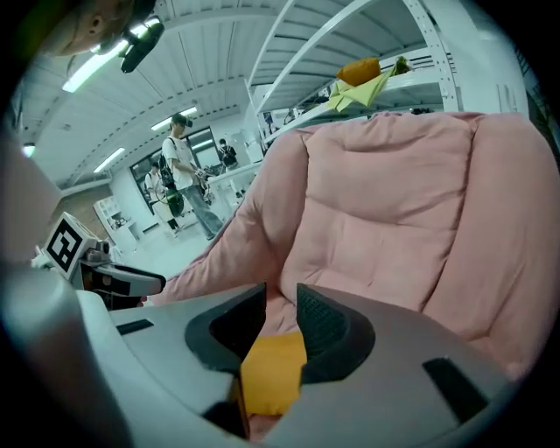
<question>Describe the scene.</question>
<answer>A gripper is in front of a padded pink seat, with something yellow between its dark fingertips. Behind it is a bright, workshop-like room with white shelving and ceiling lights. A few people are standing in the background on the left.</answer>
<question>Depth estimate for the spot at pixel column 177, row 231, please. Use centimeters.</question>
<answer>233.5 centimetres.</answer>
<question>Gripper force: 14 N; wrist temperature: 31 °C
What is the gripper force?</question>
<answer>The gripper force is 14 N.</answer>
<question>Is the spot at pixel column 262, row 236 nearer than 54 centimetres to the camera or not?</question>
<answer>Yes.</answer>
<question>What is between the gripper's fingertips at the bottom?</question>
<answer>It is a yellow-orange piece of something that looks like cloth.</answer>
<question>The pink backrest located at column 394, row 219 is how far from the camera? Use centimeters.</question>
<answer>Depth: 19.7 centimetres.</answer>
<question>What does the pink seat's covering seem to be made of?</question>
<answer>Soft, padded fabric.</answer>
